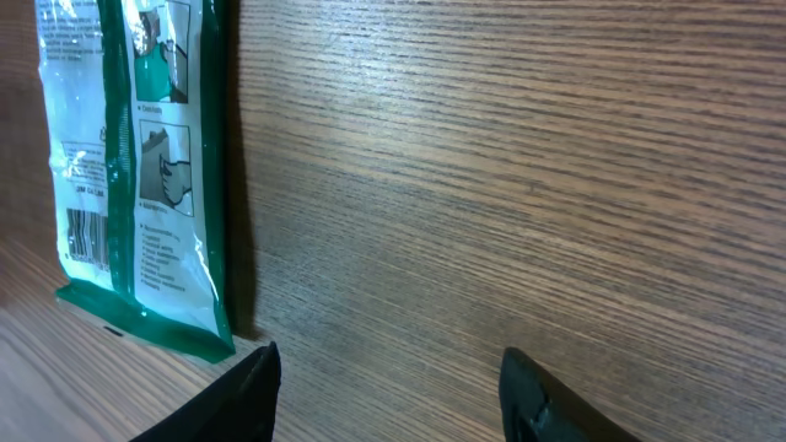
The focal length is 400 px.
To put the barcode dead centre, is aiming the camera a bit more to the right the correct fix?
no

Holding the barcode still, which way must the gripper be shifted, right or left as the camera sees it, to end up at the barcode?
left

